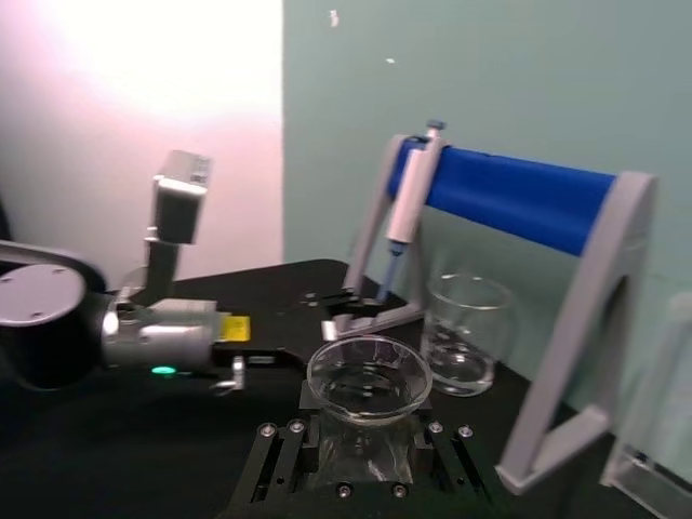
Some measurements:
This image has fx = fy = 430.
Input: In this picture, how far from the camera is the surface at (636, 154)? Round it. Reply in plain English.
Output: The surface at (636, 154) sits 39 centimeters from the camera.
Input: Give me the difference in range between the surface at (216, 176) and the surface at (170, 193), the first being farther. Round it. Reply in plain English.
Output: Depth-wise, the surface at (216, 176) exceeds the surface at (170, 193) by 78 centimeters.
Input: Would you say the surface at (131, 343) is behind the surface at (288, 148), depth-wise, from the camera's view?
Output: no
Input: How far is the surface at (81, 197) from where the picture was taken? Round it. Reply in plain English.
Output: The range from the camera to the surface at (81, 197) is 88 centimeters.
